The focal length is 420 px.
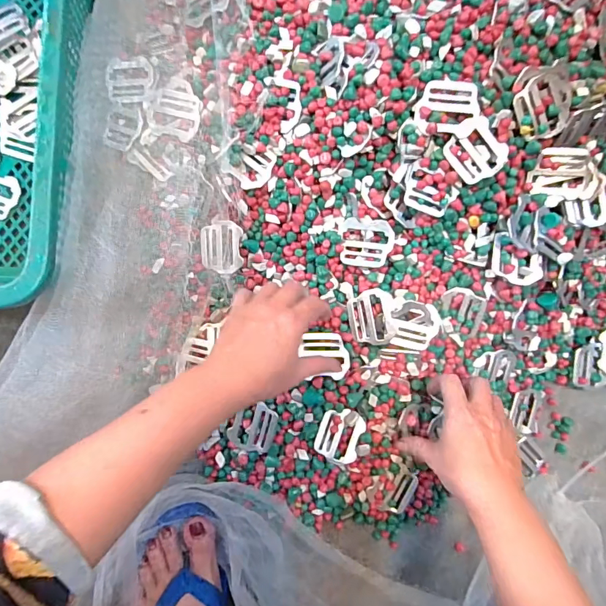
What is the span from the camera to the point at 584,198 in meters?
0.422

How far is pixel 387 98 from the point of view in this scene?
39.0 centimetres

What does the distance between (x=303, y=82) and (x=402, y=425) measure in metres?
0.367

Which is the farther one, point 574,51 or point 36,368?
point 574,51

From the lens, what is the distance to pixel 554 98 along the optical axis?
15.67 inches

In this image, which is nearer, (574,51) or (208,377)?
(208,377)

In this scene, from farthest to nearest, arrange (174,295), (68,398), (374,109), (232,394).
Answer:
(174,295), (374,109), (68,398), (232,394)

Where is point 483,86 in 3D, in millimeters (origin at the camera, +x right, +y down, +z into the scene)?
(174, -208, 400)

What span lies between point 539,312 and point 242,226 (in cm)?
33.6

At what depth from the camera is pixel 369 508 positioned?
0.468 m

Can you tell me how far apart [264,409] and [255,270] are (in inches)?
5.86

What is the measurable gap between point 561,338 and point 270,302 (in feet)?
1.158

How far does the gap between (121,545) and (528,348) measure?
46.8cm

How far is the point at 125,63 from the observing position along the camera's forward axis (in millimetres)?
464

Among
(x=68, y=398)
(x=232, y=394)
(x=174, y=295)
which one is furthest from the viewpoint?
(x=174, y=295)

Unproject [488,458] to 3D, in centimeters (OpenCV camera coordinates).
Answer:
(15.8, 13.3, 35.5)

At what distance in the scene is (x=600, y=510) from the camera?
0.507m

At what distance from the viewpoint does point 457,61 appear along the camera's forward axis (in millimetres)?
401

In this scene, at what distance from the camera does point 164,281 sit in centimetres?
46.3

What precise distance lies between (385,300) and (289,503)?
9.51 inches

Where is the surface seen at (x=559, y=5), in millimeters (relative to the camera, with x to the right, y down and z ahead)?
(252, -293, 410)

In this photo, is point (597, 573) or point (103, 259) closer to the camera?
point (103, 259)

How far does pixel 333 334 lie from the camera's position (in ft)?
1.453
